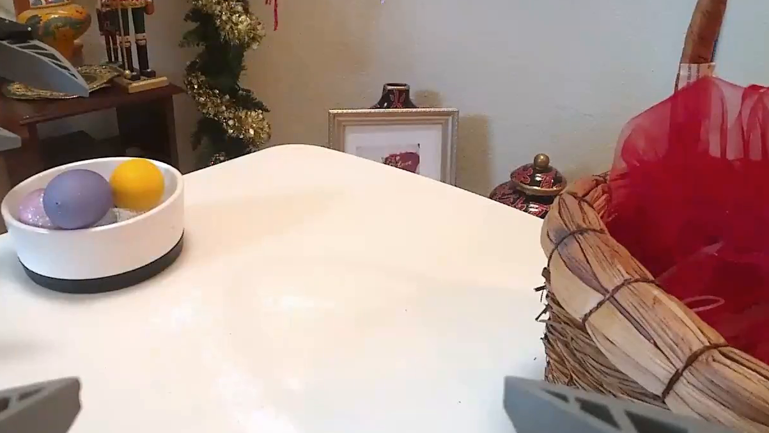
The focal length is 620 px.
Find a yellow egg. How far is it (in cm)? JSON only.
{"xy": [135, 183], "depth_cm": 45.6}
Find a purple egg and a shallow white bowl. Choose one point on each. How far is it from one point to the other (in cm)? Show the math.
Purple egg: at (78, 201), depth ≈ 40.8 cm
Shallow white bowl: at (101, 258), depth ≈ 42.4 cm
Difference across the image ≈ 4.0 cm
Depth difference = 42.4 - 40.8 = 1.6 cm
Total distance = sqrt(difference across the image^2 + depth difference^2) = sqrt(4.0^2 + 1.6^2) = 4.3 cm
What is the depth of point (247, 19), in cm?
132.9
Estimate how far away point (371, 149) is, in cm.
154.3
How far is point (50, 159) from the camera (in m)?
1.223
